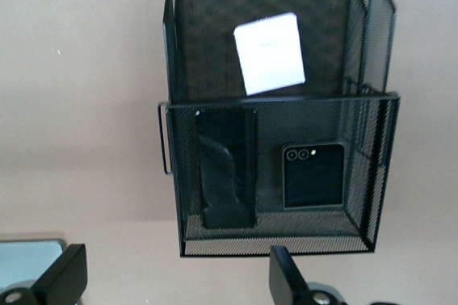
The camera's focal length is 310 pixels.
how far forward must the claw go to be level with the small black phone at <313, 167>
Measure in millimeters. 201 mm
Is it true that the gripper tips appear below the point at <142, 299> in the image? no
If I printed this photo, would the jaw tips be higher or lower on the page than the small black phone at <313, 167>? lower
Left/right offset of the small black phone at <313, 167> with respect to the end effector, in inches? right: 5.7 in
